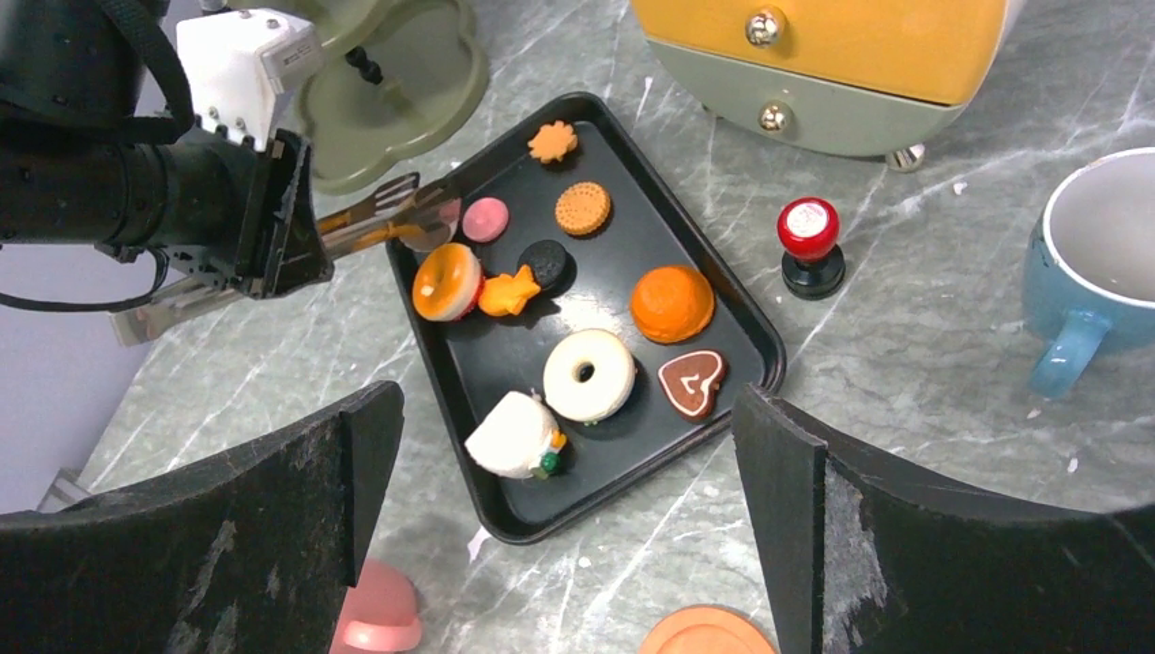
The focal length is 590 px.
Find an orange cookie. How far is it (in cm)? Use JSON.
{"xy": [583, 203], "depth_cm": 50.0}
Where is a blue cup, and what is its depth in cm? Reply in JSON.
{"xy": [1072, 307], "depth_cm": 27.6}
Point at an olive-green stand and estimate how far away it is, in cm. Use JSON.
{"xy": [375, 123], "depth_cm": 65.7}
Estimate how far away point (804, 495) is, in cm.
9.9
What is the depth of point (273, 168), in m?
0.336
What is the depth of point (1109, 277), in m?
0.321
